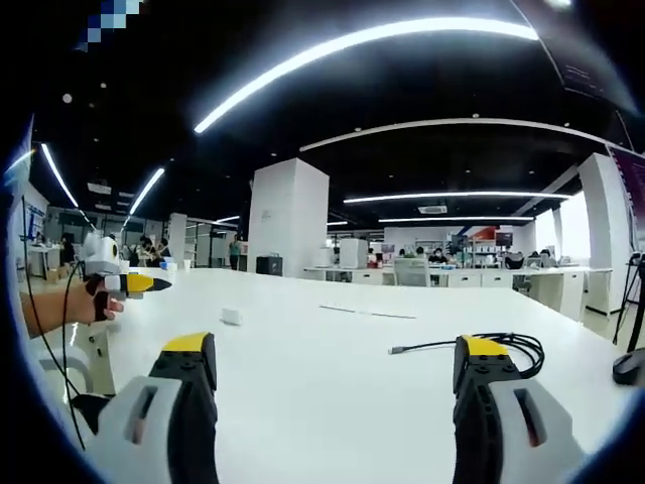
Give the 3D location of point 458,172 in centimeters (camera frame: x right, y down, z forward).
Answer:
(226.9, -135.0, 327.6)

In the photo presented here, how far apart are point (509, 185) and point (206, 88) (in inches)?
212.86

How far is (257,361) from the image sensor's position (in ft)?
0.860

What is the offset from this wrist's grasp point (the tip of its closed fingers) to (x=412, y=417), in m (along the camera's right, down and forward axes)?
(0.064, 0.111, 0.018)

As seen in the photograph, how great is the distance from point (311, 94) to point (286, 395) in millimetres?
2747

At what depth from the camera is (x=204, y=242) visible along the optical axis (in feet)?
19.447

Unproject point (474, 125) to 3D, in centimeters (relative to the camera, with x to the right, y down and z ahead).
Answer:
(190.0, -164.5, 208.6)

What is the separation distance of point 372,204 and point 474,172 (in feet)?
8.435

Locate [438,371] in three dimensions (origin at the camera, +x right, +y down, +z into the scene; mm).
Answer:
(153, 183, 245)

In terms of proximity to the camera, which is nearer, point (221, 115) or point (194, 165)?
point (221, 115)

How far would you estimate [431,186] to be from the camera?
389.6 centimetres

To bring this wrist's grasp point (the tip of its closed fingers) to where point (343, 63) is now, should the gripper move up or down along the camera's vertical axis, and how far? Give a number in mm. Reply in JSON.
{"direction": "up", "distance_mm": 1962}

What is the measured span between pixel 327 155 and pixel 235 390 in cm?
361.3

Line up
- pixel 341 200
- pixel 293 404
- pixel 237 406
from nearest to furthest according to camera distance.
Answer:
1. pixel 237 406
2. pixel 293 404
3. pixel 341 200

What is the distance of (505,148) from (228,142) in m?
4.470

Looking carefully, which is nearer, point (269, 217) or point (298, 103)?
point (298, 103)

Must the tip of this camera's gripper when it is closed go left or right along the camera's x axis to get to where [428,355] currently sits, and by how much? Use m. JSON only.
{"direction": "right", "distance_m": 0.155}

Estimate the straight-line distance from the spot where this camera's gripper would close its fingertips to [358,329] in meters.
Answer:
0.409

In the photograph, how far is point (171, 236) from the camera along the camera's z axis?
17.010 feet

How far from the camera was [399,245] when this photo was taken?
540.6 centimetres

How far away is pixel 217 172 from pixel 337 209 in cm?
292.7

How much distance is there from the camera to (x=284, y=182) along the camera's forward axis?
11.784 feet

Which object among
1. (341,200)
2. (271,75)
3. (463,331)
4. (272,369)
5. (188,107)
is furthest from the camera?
(341,200)

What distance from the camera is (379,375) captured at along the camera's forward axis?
250mm

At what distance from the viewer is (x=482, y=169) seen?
297.6cm

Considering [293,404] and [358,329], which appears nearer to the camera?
[293,404]

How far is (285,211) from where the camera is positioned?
346.9cm
